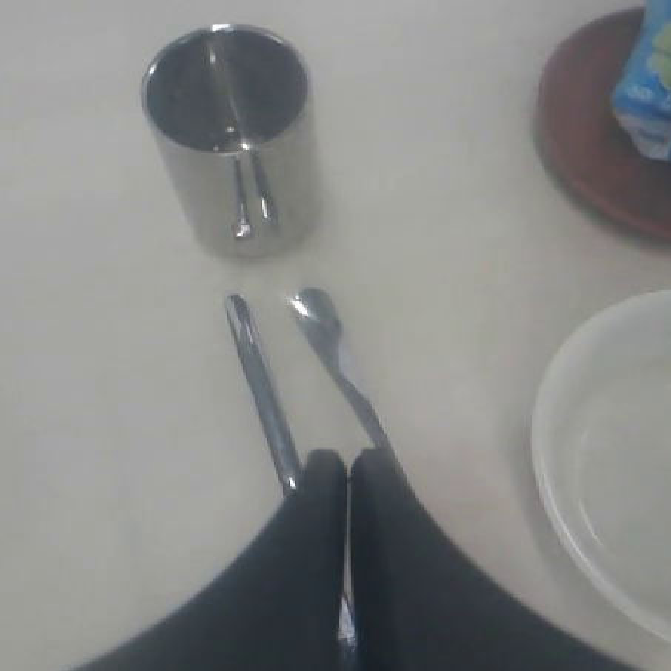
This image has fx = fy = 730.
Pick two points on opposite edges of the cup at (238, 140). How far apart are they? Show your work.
Actual span ≈ 6.2 cm
Endpoints: (166, 168), (310, 113)
Span in the image = sqrt((310 - 166)^2 + (168 - 113)^2) = 154 px
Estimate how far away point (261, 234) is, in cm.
33.5
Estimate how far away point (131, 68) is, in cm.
41.7
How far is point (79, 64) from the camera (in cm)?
41.9
